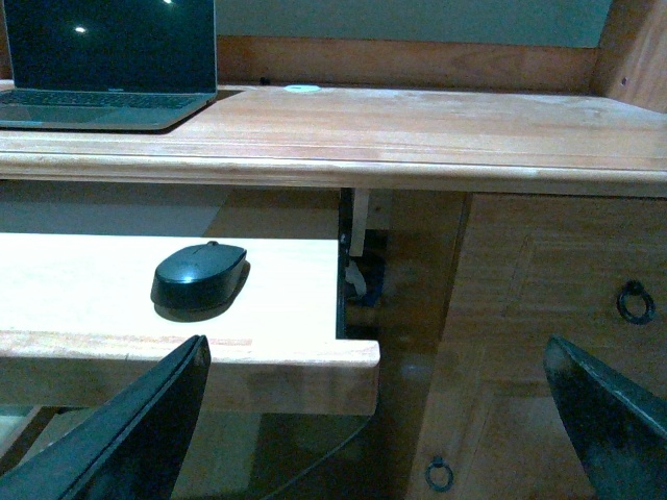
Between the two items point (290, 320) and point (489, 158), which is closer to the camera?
point (290, 320)

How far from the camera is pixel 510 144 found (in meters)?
0.438

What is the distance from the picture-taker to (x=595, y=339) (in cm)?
47.9

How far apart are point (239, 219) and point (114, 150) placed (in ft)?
0.434

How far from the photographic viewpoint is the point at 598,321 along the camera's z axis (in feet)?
1.523

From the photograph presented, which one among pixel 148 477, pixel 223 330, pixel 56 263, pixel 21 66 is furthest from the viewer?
pixel 21 66

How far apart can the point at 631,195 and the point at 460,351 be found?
0.790ft

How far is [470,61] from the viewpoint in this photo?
2.643ft

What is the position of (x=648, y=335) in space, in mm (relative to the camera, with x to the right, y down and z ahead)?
(366, 94, 477)

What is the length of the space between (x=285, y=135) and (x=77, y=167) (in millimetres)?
200

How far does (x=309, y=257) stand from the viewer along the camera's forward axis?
372 mm

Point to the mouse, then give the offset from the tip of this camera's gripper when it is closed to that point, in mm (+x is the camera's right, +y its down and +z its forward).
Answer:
(200, 276), offset (-103, -7, 194)

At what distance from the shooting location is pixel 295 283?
1.106 feet

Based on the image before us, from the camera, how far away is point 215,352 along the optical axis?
22.8cm

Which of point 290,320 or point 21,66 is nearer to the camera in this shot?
point 290,320

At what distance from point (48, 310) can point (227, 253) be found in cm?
13.4

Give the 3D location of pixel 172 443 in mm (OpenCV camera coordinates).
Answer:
(-33, 38, 84)

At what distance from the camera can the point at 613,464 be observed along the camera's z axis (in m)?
0.079
